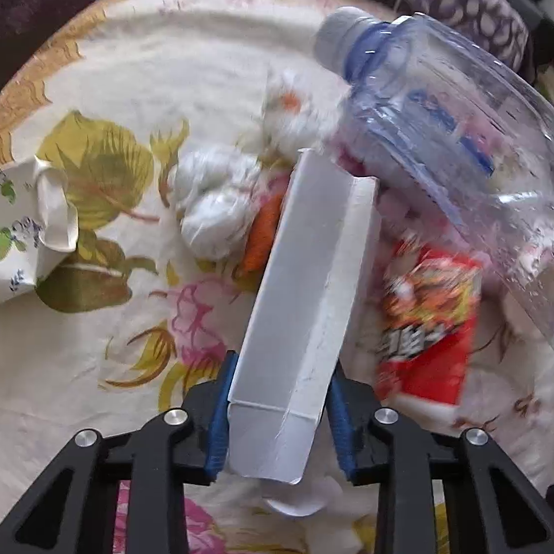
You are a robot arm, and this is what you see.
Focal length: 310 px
camera to the long white carton at (318, 268) distance pls About 4 inches.
what is distance of the red snack wrapper at (448, 277) to the camera About 6 inches from the camera.
Does the long white carton at (318, 268) measure less than 0.6 inches from side to side? No.
